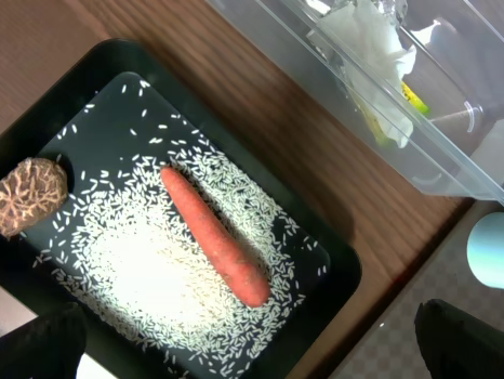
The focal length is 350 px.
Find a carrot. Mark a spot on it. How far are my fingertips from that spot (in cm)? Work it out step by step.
Where the fingertips would meet: at (247, 320), depth ≈ 9.5 cm
Carrot: at (236, 269), depth ≈ 27.7 cm
Forward = object depth - fingertip depth = 27.7 - 9.5 = 18.2 cm
Right of the fingertips ≈ -1.1 cm
Down from the fingertips ≈ 2.4 cm
Distance = √(forward² + right² + down²) = √(18.2² + (-1.1)² + 2.4²) = 18.4 cm
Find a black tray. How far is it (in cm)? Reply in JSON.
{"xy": [1, 258], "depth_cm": 26.5}
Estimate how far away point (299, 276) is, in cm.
31.7
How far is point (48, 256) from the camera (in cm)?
27.6
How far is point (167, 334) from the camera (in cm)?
29.3
